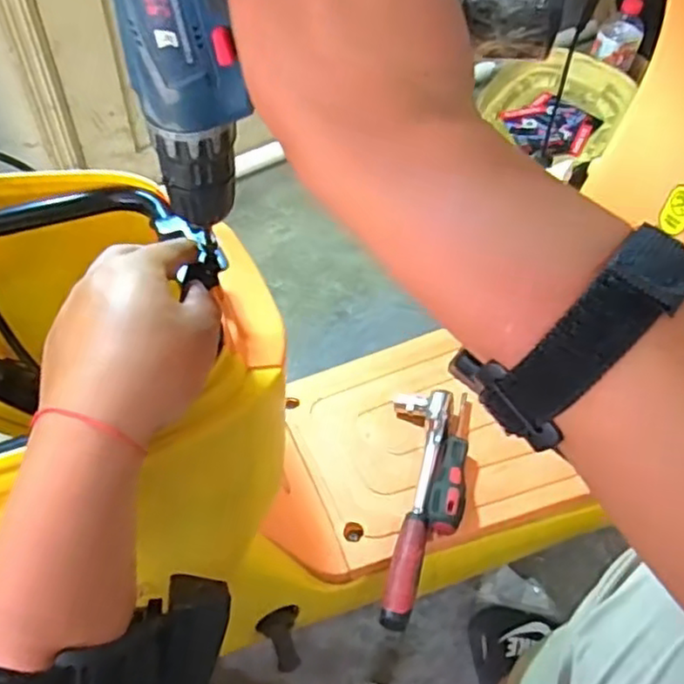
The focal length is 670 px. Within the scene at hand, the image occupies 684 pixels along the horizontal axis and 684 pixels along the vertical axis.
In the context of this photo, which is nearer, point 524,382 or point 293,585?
point 524,382

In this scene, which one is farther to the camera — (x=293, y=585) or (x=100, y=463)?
(x=293, y=585)

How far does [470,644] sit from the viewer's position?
2.750 feet

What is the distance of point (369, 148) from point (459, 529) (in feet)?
1.627

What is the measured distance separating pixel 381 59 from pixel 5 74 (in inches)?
36.57

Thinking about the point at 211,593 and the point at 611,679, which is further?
the point at 611,679

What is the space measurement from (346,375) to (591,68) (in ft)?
3.653

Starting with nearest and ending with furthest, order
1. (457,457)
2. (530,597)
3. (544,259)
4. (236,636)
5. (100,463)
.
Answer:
(544,259), (100,463), (236,636), (457,457), (530,597)

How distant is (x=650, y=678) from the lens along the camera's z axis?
1.263 ft

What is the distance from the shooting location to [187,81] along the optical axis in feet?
1.006

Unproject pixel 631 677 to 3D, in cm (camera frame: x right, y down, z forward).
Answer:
(16.8, 19.5, 39.5)

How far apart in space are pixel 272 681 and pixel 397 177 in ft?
2.391

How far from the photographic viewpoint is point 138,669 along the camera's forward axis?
300mm

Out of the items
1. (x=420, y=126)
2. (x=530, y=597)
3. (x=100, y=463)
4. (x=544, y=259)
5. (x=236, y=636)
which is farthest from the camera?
(x=530, y=597)

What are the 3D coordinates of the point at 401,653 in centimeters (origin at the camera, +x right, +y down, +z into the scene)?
(7.3, 38.1, 83.4)

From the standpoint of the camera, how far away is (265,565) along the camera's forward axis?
1.924 ft

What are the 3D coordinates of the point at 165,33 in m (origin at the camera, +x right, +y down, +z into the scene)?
(-0.077, -0.134, 0.289)

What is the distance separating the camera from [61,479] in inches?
11.17

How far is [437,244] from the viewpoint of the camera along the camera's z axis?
230 millimetres

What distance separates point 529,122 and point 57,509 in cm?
133.0

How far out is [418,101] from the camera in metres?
0.233

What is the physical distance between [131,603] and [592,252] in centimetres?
25.3

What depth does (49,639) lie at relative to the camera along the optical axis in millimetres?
274
